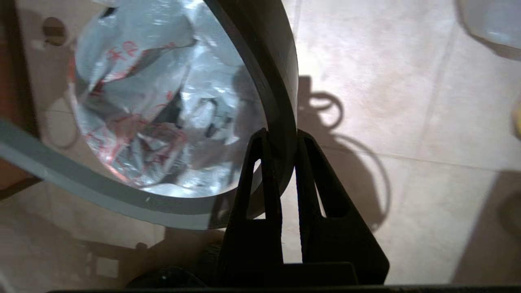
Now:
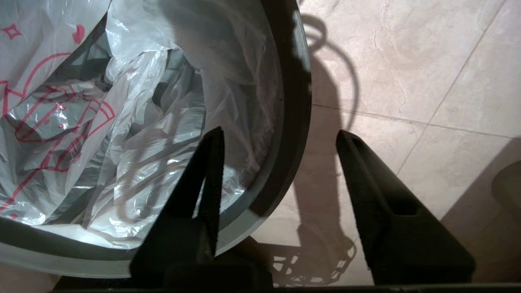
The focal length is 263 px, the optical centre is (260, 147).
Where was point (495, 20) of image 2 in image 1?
[442, 80]
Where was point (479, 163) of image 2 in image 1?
[475, 194]
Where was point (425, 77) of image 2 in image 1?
[401, 122]
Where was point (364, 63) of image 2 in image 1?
[350, 114]
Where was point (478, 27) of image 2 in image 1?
[430, 85]
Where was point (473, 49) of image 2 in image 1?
[432, 100]
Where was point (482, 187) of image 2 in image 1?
[489, 220]
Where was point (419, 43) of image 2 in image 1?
[389, 98]
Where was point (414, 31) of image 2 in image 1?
[383, 90]
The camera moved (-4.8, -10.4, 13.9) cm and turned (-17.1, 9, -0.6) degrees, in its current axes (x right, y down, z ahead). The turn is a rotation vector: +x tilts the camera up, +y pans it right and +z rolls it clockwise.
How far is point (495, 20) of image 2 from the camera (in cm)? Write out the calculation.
In image 1: (442, 80)
Lens distortion: small
With the camera's turn undone = (442, 80) rotated by (17.1, -9, 0.6) degrees = (405, 0)
Shift in x = 405 - 495 = -90 px
Pixels from centre = 405 - 260 = 145 px
Depth = (focal length × move right - pixels from centre × move ahead) / shift = (263 × (-4.8) - 145 × 13.9) / (-90) = (-1262.4 - 2015.5) / (-90) = -3277.9 / (-90) = 36.4 cm
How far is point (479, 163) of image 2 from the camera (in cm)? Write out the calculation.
In image 1: (475, 194)
Lens distortion: small
With the camera's turn undone = (475, 194) rotated by (17.1, -9, 0.6) degrees = (412, 116)
Shift in x = 412 - 479 = -67 px
Pixels from centre = 412 - 260 = 152 px
Depth = (focal length × move right - pixels from centre × move ahead) / shift = (263 × (-4.8) - 152 × 13.9) / (-67) = (-1262.4 - 2112.8) / (-67) = -3375.2 / (-67) = 50.4 cm
